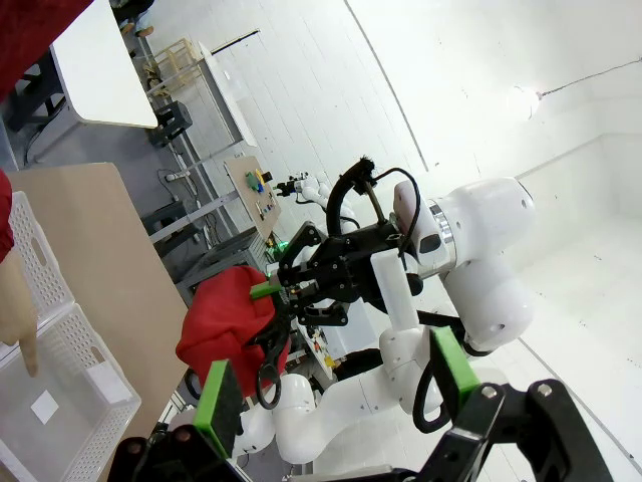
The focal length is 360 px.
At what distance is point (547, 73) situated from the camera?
344.2cm

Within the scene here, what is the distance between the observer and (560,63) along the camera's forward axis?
336.2 cm

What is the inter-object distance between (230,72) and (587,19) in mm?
4356

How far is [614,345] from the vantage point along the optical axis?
2.45 metres

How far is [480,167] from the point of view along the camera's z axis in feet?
12.94

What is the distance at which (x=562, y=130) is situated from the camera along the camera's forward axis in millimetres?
3650

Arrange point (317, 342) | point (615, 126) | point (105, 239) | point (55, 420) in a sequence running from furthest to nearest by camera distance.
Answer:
point (615, 126) → point (317, 342) → point (105, 239) → point (55, 420)

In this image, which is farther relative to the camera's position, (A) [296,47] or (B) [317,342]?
(A) [296,47]

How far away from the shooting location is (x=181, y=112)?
3.35 meters

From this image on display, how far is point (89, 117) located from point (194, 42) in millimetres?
3674

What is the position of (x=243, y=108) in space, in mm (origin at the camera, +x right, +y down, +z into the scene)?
(-832, -1644, 4007)

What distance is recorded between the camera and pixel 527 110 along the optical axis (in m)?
2.71

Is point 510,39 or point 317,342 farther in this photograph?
point 510,39

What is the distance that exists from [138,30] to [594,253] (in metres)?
6.56

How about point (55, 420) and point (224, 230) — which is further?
point (224, 230)

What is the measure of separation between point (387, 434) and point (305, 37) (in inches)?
165.45

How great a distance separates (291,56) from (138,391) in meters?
3.97

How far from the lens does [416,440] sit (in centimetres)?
266.5

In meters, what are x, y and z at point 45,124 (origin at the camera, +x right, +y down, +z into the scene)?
(-1.774, -0.825, 1.837)

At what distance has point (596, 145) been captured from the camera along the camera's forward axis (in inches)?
143.19

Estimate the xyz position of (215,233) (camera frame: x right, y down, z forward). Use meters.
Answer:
(-1.090, -0.171, 3.904)

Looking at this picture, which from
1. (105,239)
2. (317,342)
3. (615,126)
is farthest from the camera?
(615,126)

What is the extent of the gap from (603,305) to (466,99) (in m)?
2.76
